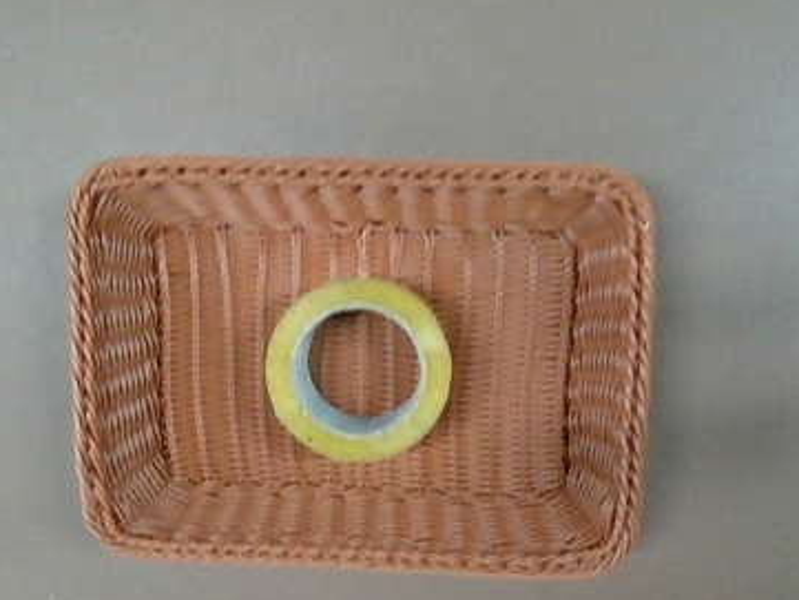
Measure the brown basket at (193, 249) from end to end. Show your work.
True size ≈ 34.5 cm
Edge pixels: (74, 357), (647, 373)
Size in pixels = sqrt((647 - 74)^2 + (373 - 357)^2) = 573 px
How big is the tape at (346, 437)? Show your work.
True size ≈ 11.2 cm
Edge pixels: (266, 370), (450, 370)
Size in pixels = 450 - 266 = 184 px
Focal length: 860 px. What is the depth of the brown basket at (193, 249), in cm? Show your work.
Depth = focal length * true size / size in pixels = 860 * 34.5 / 573 = 51.8 cm
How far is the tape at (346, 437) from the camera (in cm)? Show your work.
Depth = focal length * true size / size in pixels = 860 * 11.2 / 184 = 52.3 cm
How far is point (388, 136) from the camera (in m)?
0.55
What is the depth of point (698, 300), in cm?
55.6
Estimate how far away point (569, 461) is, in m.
0.57
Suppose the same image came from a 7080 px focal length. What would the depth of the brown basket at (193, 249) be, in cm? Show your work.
Depth = focal length * true size / size in pixels = 7080 * 34.5 / 573 = 426.3 cm
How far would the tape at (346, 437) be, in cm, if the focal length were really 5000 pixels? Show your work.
Depth = focal length * true size / size in pixels = 5000 * 11.2 / 184 = 304.3 cm
